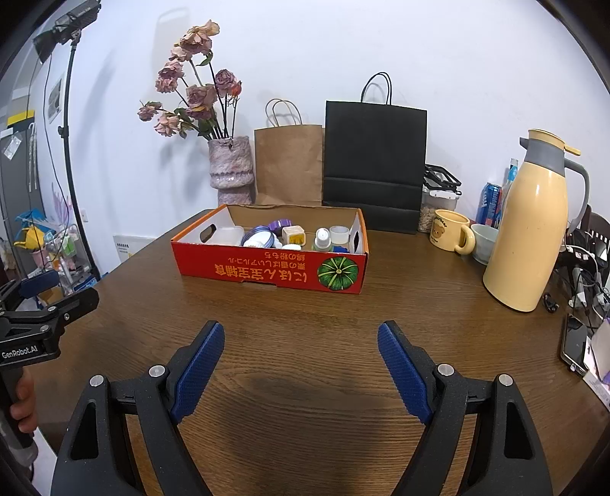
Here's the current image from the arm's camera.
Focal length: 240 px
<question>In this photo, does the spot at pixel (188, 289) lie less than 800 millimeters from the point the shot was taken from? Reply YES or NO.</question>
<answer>YES</answer>
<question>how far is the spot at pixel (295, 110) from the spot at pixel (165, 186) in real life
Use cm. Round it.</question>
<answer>59</answer>
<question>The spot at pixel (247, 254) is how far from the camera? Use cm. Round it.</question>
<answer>34</answer>
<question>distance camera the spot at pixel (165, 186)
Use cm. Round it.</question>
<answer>80</answer>
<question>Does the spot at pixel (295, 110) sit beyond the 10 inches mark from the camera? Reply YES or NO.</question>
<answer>YES</answer>
